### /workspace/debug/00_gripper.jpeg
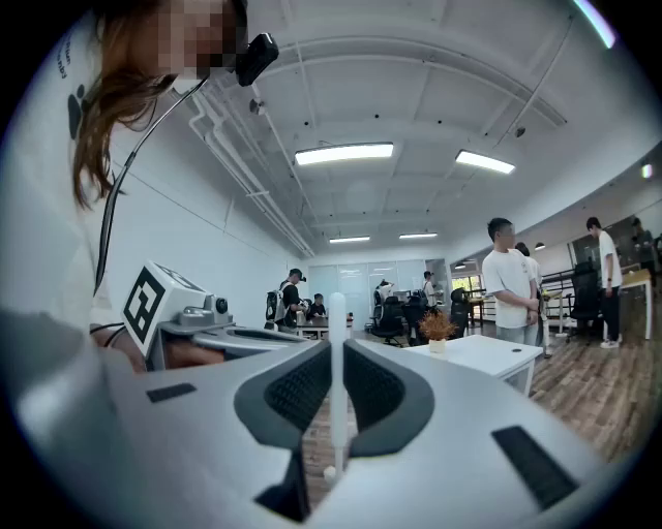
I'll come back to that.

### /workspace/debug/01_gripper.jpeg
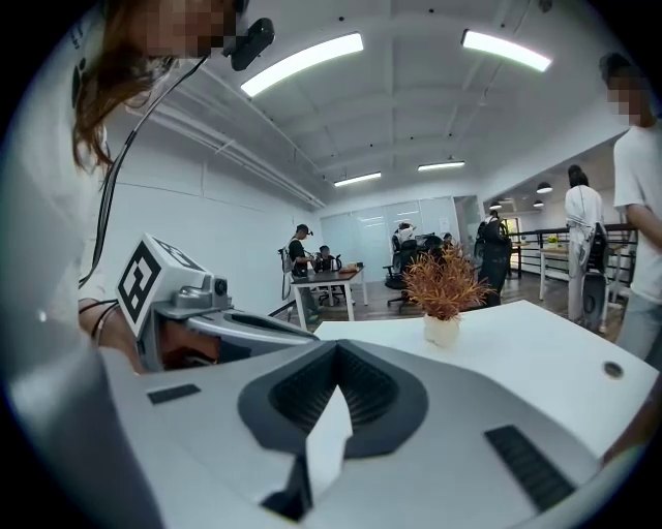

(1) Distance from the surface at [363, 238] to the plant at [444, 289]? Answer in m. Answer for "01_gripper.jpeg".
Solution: 4.48 m
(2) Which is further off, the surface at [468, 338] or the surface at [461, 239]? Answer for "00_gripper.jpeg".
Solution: the surface at [461, 239]
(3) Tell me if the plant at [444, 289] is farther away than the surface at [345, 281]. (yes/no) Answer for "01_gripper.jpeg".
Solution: no
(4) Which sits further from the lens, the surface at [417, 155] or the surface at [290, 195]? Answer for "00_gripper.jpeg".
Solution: the surface at [290, 195]
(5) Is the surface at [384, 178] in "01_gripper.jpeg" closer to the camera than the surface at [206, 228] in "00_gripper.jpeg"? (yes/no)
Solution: no
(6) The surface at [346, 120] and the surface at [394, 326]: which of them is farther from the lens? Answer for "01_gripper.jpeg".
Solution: the surface at [346, 120]
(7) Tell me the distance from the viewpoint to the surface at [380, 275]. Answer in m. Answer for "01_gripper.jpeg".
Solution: 4.57 m
